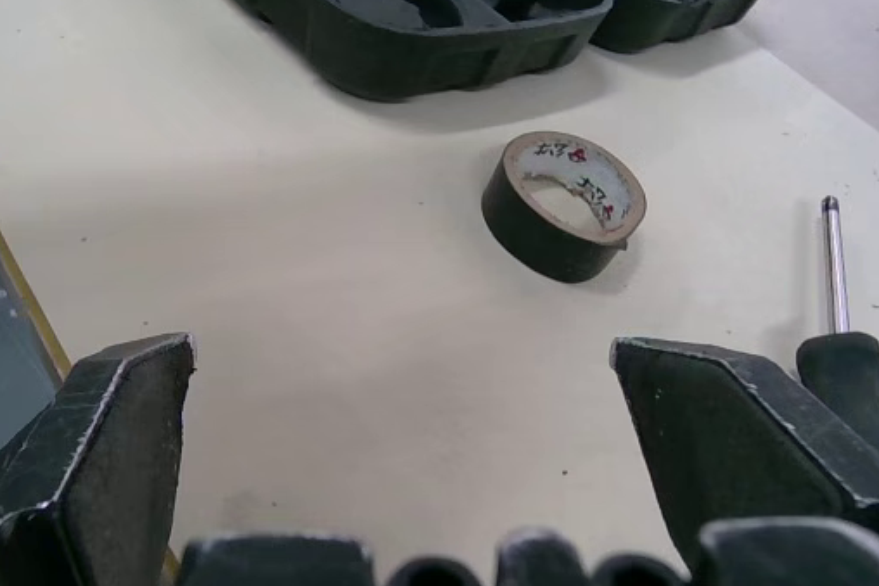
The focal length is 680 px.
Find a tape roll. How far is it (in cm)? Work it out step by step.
Pixel: (563, 246)
Edges: (496, 166), (626, 243)
Span in pixels = √((626 - 496)² + (243 - 166)²) = 151 px
True span ≈ 4.5 cm
Distance from the camera = focal length × true span / span in pixels = 680 × 4.5 / 151 = 20.3 cm
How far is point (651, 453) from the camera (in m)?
0.095
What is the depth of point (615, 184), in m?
0.217
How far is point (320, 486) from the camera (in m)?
0.144
